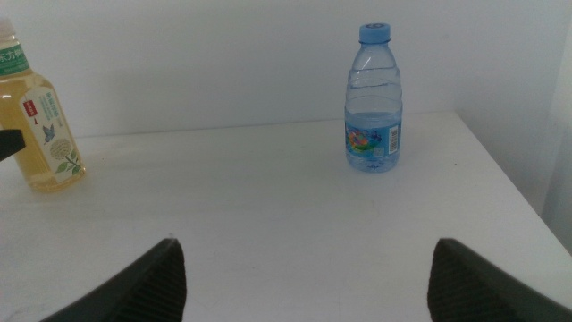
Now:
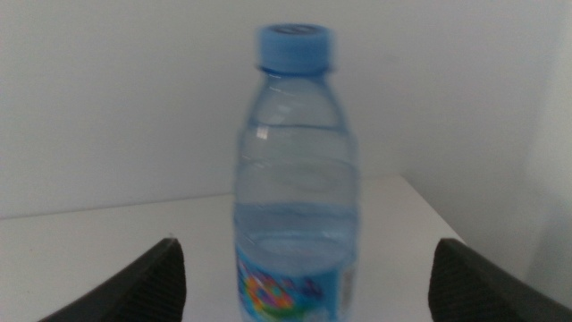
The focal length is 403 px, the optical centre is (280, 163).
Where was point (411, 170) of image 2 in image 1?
[462, 109]
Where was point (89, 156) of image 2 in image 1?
[268, 93]
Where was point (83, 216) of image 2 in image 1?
[263, 125]
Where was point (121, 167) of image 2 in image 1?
[283, 99]
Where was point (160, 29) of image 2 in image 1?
[310, 23]
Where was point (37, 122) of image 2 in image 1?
[246, 73]
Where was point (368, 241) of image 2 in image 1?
[420, 140]
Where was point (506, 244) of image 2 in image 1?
[535, 165]
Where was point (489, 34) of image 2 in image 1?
[515, 17]
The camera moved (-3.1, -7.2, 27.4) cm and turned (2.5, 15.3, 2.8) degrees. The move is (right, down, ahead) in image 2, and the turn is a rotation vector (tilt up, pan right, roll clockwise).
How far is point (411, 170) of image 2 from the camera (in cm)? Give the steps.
Match in image 1: (462, 109)
Lens distortion: small
With the camera's turn undone = (462, 109) rotated by (-2.5, -15.3, -2.8) degrees = (341, 125)
Parallax in x = 341 - 411 = -70 px
Pixels from centre = 341 - 280 = 61 px
Depth = (focal length * move right - pixels from centre * move ahead) / parallax = (403 * (-3.1) - 61 * 27.4) / (-70) = (-1249.3 - 1671.4) / (-70) = -2920.7 / (-70) = 41.7 cm
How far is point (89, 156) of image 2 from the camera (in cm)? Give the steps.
Match in image 1: (268, 93)
Lens distortion: small
With the camera's turn undone = (268, 93) rotated by (-2.5, -15.3, -2.8) degrees = (154, 112)
Parallax in x = 154 - 89 = 65 px
Pixels from centre = 154 - 280 = -126 px
Depth = (focal length * move right - pixels from centre * move ahead) / parallax = (403 * (-3.1) - (-126) * 27.4) / 65 = (-1249.3 - (-3452.4)) / 65 = 2203.1 / 65 = 33.9 cm
